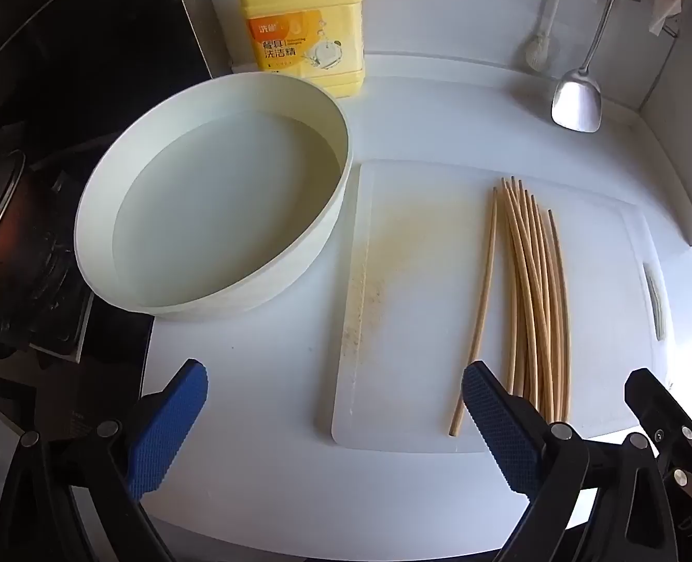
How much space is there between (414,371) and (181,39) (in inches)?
17.56

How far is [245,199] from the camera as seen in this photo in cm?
28.8

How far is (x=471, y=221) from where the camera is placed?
28.0 centimetres

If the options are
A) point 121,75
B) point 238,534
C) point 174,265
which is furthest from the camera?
point 121,75

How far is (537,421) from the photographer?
6.8 centimetres

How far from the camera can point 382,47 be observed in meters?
0.366

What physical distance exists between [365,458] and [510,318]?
6.36 inches

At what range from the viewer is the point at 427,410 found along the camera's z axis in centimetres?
22.0

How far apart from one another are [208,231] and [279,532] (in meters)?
0.274

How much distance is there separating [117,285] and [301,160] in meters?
0.222

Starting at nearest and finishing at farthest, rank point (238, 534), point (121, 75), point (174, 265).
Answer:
1. point (238, 534)
2. point (174, 265)
3. point (121, 75)

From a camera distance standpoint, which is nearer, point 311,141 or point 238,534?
point 238,534

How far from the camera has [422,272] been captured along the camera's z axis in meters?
0.263

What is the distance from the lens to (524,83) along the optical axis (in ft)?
1.204

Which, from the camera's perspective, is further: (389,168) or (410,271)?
(389,168)

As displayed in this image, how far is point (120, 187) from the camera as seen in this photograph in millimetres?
294

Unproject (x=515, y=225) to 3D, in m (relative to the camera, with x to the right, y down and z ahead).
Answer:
(0.158, -0.051, 0.263)

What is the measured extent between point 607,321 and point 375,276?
0.786ft

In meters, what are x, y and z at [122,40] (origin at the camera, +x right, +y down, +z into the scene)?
(-0.286, -0.311, 0.242)

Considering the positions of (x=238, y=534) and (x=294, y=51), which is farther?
(x=294, y=51)

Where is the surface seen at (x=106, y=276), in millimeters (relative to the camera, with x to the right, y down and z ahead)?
(-226, -3, 240)

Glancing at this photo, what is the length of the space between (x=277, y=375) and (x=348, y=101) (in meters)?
0.347

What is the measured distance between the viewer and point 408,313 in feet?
0.820
